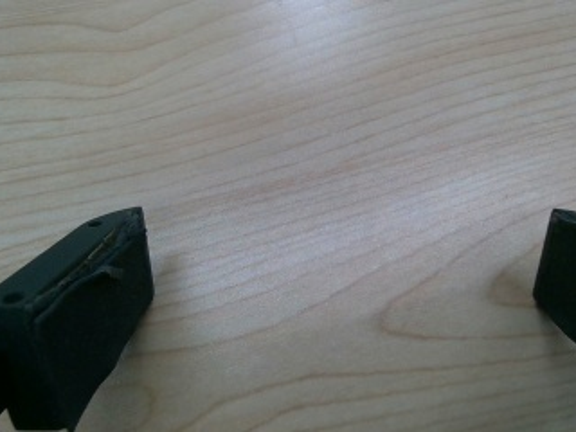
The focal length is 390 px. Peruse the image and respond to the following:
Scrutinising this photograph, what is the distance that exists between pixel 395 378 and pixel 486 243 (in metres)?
0.042

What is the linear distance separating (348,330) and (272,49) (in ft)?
0.301

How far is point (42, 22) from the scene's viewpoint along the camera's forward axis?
13.8 centimetres

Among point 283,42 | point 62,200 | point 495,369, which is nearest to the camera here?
point 495,369

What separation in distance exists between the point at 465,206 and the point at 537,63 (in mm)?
60

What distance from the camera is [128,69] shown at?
0.419ft

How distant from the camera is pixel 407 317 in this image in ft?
0.305

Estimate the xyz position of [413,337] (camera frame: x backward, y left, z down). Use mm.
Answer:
(-91, -30, 29)

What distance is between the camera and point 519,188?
10.5 centimetres

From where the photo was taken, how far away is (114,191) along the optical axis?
11.0cm

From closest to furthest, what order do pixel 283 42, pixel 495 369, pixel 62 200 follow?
pixel 495 369 < pixel 62 200 < pixel 283 42

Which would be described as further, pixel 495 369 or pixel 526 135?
pixel 526 135

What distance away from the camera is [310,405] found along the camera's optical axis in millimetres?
87

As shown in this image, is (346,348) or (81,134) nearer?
(346,348)

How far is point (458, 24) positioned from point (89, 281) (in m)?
0.135

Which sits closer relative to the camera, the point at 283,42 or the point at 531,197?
the point at 531,197

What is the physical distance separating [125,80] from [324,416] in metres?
0.114

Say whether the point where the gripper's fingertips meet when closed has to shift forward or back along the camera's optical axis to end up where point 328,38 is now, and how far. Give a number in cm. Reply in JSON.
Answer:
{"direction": "forward", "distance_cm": 1.9}

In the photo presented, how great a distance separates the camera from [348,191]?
0.350 feet

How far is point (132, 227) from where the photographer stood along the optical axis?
0.261 ft

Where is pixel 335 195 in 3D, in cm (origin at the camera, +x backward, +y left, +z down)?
(-10.7, -1.3, -0.6)

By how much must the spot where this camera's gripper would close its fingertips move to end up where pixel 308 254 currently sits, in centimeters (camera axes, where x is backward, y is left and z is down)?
(1.1, 0.9, 0.8)

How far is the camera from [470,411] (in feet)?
0.278

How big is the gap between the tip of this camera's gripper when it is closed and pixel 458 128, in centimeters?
4.6

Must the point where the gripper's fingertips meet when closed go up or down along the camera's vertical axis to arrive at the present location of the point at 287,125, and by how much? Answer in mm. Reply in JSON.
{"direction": "up", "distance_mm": 29}

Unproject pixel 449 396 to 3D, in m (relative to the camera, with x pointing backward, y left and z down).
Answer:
(-0.086, -0.036, 0.041)

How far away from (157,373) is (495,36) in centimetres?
14.4
